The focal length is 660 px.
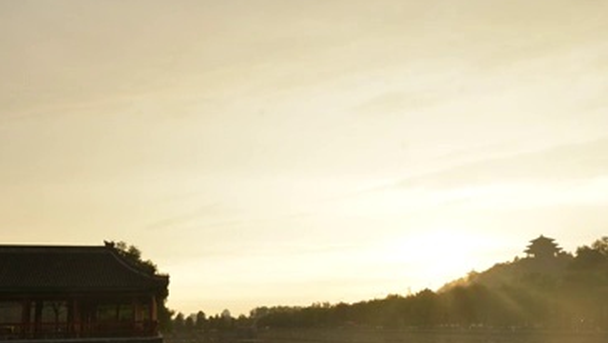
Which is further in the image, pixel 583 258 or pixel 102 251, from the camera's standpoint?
pixel 583 258

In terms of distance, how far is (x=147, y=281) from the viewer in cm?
3857

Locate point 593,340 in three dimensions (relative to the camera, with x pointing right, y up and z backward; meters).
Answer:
(25.06, -14.59, -55.77)

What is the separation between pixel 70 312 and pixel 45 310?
11150 mm

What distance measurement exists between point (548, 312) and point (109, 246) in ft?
174

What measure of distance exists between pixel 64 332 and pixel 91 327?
1.45 metres

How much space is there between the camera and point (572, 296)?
68954mm

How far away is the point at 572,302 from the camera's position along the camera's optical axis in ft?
226

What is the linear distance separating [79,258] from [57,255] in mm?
1438

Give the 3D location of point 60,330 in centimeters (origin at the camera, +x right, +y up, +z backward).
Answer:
(-1344, -882, -3696)

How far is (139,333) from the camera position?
37.2 m

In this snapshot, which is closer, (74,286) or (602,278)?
(74,286)

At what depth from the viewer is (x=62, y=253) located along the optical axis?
41623 millimetres

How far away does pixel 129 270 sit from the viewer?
40.3m

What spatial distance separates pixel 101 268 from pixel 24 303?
462 centimetres

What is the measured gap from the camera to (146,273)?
39945 millimetres

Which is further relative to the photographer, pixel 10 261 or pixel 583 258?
pixel 583 258

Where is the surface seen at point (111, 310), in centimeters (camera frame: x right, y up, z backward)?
(-1532, -1107, -5300)

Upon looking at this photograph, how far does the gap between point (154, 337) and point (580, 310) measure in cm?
4912

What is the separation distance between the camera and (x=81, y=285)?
37.8 m

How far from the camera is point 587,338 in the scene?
56.7m
